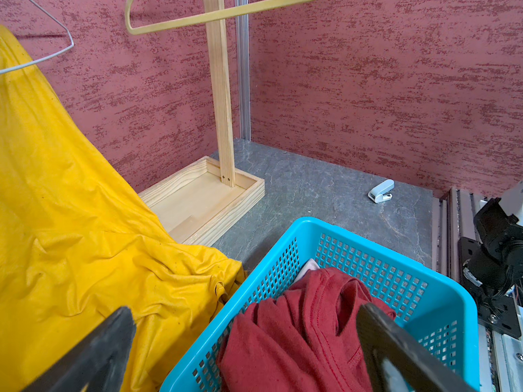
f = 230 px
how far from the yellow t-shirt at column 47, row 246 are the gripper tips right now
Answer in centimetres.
36.8
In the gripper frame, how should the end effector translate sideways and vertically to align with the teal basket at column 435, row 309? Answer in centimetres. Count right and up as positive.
[28.1, -21.7]
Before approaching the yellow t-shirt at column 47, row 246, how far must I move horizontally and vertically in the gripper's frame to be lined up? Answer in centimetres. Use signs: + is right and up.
[-28.3, -13.2]
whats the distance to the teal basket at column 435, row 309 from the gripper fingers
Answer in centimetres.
39.1
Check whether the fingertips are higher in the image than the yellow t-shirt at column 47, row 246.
no
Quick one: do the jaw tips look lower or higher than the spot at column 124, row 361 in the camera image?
higher
